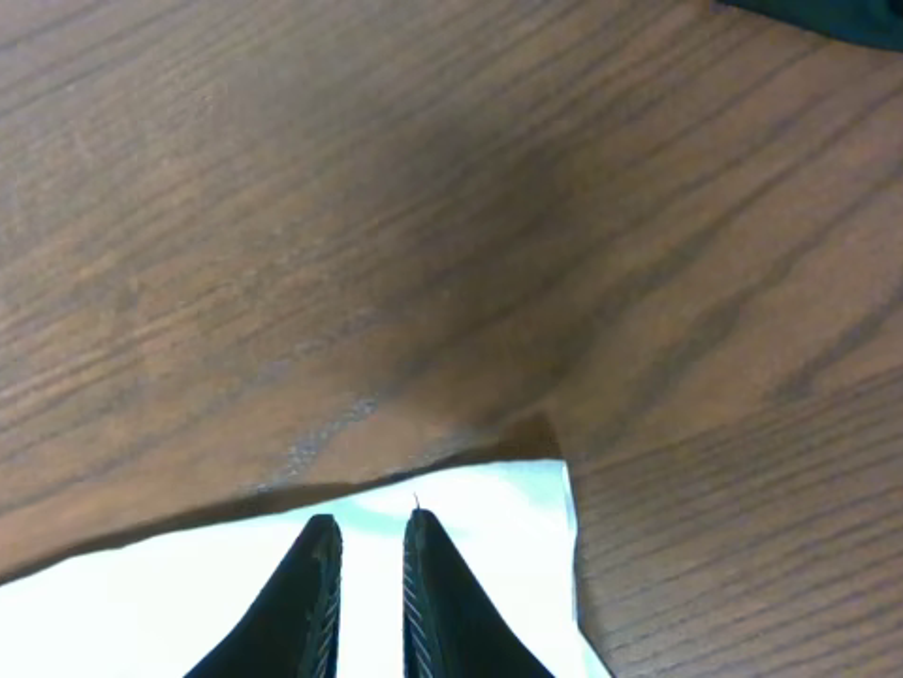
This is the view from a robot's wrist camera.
Q: to point at the white cloth at (x=125, y=611) how must the gripper move in left right and up down
A: left: 80 millimetres, down: 90 millimetres
Q: Does the TCP fall short of the white cloth at (x=125, y=611) after 200 millimetres along its heading?
A: no
